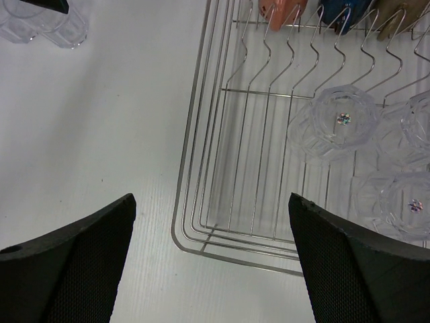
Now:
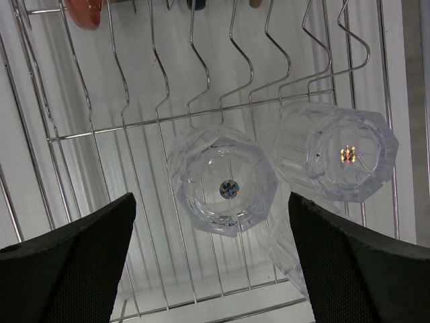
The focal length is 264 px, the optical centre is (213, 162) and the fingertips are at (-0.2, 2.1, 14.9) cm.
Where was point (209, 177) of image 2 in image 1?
[328, 109]
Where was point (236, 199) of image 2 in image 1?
[346, 127]
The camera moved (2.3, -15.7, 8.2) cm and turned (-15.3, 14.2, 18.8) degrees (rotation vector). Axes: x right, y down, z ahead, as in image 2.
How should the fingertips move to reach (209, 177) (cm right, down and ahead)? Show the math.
Match in image 1: (328, 109)
Lens distortion: small
Without the rotation = (328, 109) rotated by (15.3, -14.2, -18.8) degrees = (230, 11)
Disparity in y = 11 - 177 = -166 px
Pixels from centre = 11 - 162 = -151 px
Depth = (focal length × move down - pixels from centre × move ahead) / disparity = (264 × (-15.7) - (-151) × 8.2) / (-166) = (-4144.8 - (-1238.2)) / (-166) = -2906.6 / (-166) = 17.5 cm
Right of the camera = (x - centre x) × depth / focal length = (209 - 213) × 17.5 / 264 = -0.3 cm
Down from the camera = (y - centre y) × depth / focal length = (177 - 162) × 17.5 / 264 = 1.0 cm
From the fingertips = (right, down, depth) - fingertips = (-0.3, 1.0, 17.5) - (-0.2, 2.1, 14.9) = (-0.1, -1.1, 2.6) cm
Would the fingertips close on that exact spot? no
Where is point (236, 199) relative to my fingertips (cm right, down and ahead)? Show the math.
Match in image 1: (346, 127)
Lens distortion: small
Without the rotation = (346, 127) rotated by (15.3, -14.2, -18.8) degrees = (251, 26)
Disparity in y = 26 - 199 = -173 px
Pixels from centre = 26 - 162 = -136 px
Depth = (focal length × move down - pixels from centre × move ahead) / disparity = (264 × (-15.7) - (-136) × 8.2) / (-173) = (-4144.8 - (-1115.2)) / (-173) = -3029.6 / (-173) = 17.5 cm
Right of the camera = (x - centre x) × depth / focal length = (236 - 213) × 17.5 / 264 = 1.5 cm
Down from the camera = (y - centre y) × depth / focal length = (199 - 162) × 17.5 / 264 = 2.5 cm
From the fingertips = (right, down, depth) - fingertips = (1.5, 2.5, 17.5) - (-0.2, 2.1, 14.9) = (1.7, 0.4, 2.6) cm
Would the fingertips close on that exact spot? no
